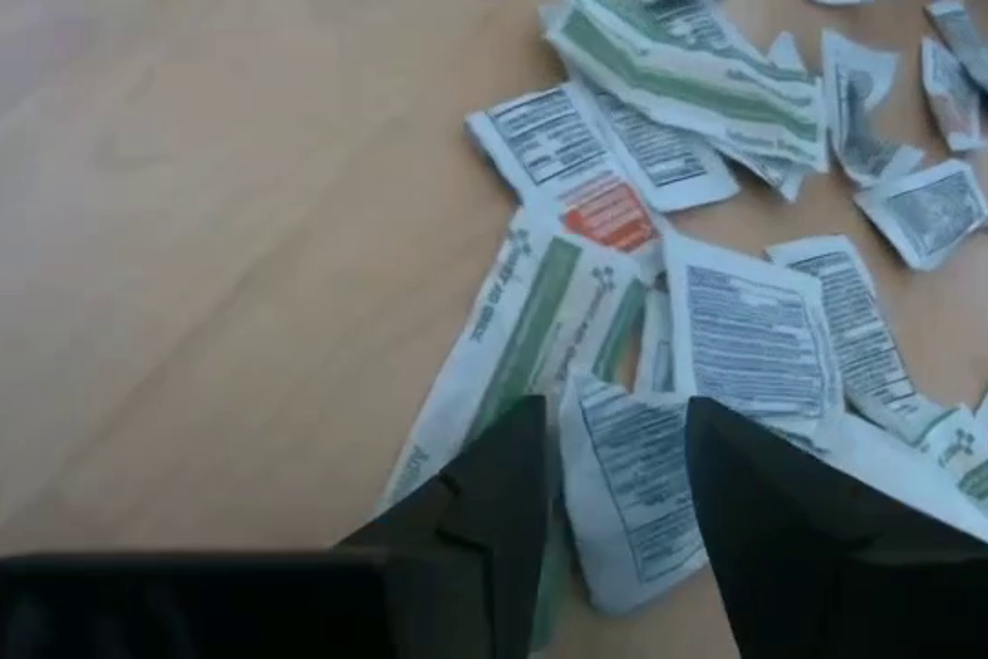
**Question:** From the camera's view, which way should the orange-printed packet @ (538,136) not be slid if it is meant to get closer to the white packet @ (924,207) sideways: right or left? Return JSON.
**Answer:** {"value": "left"}

**Question:** Which edge of the image, left or right, should be trimmed inward to remove the white packet @ (924,207) while keeping the orange-printed packet @ (538,136)? Return JSON.
**Answer:** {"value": "right"}

